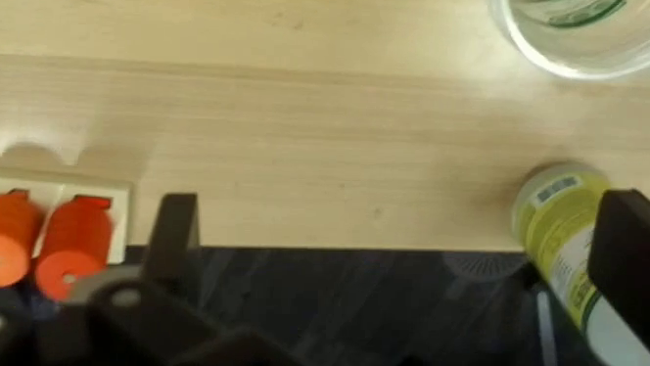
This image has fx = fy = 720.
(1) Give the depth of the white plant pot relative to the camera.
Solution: I'd need a view that shows the white plant pot, and this one doesn't.
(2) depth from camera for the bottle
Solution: About 44 centimetres.
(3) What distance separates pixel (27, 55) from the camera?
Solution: Roughly 38 centimetres from the viewpoint.
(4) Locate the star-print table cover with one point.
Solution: I don't see any star-print table cover in this image.
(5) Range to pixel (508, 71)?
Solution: Approximately 43 centimetres.
